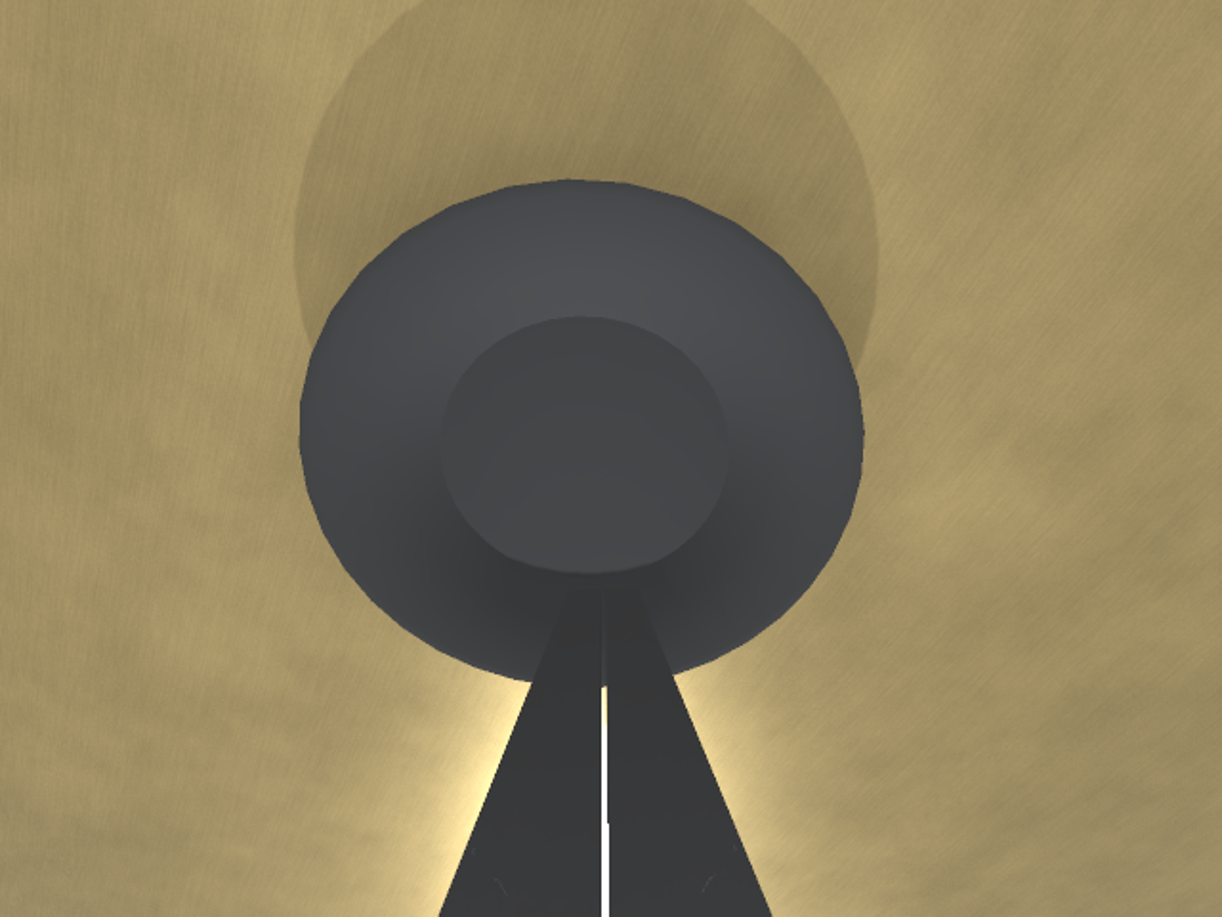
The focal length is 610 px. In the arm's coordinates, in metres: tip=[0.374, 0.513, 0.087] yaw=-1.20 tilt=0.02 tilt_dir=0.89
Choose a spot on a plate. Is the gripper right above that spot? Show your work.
Plate: pixel (581, 423)
Spot straight below the gripper: (604, 461)
Error right in the picture ≈ -0.006 m
Error up in the picture ≈ 0.012 m
Picture right, in the arm's axes = (cos(yaw), sin(yaw)) = (cos(-1.20), sin(-1.20)) = (0.362, -0.932)
Picture up, in the arm's axes = (-sin(yaw), cos(yaw)) = (0.932, 0.362)
Move = error right × picture right + error up × picture up = -0.006 × (0.362, -0.932) + 0.012 × (0.932, 0.362) = (0.009, 0.010) m
Target = tip + move = (0.374, 0.513) + (0.009, 0.010) = (0.383, 0.523) m
Length of the move = √(0.009² + 0.010²) = 0.013 m
Lined up (within 0.02 m)? 0.013 < 0.02, so yes
